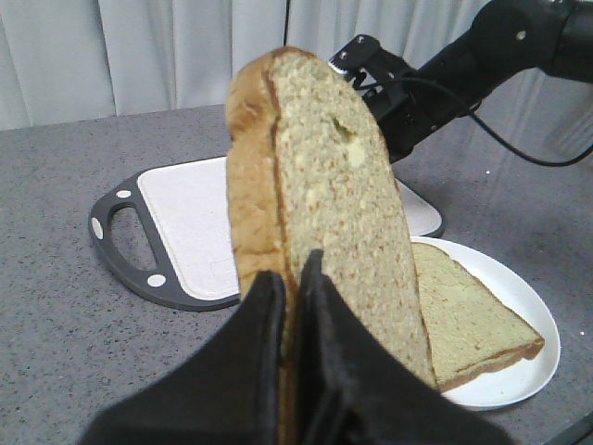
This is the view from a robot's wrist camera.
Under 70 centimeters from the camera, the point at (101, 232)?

Yes.

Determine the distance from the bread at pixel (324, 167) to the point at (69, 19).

58.4 centimeters.

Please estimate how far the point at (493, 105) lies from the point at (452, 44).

52.9 centimeters.

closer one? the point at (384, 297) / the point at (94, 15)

The point at (384, 297).

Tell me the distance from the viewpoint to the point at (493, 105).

85.4 centimeters.

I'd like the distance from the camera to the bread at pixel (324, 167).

14.7 centimeters.

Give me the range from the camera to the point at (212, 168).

57.2 centimeters.

